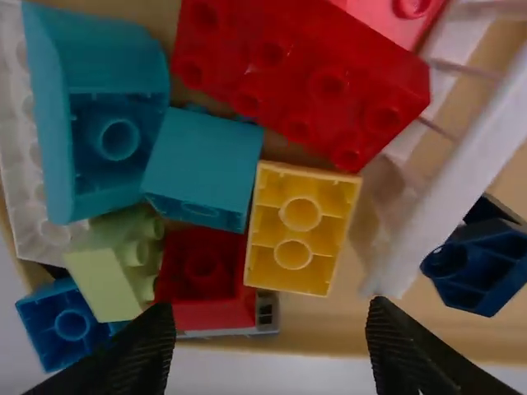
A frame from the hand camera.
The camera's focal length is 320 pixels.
Prompt: If I crop a thin strip at a time from the right side, which of the glossy red brick at (200, 280) or the small yellow block at (302, 205) stays in the picture longer?
Response: the glossy red brick

Prompt: If the glossy red brick at (200, 280) and the small yellow block at (302, 205) traded places, would the glossy red brick at (200, 280) end up to the right or left of the small yellow block at (302, 205)?
Response: right

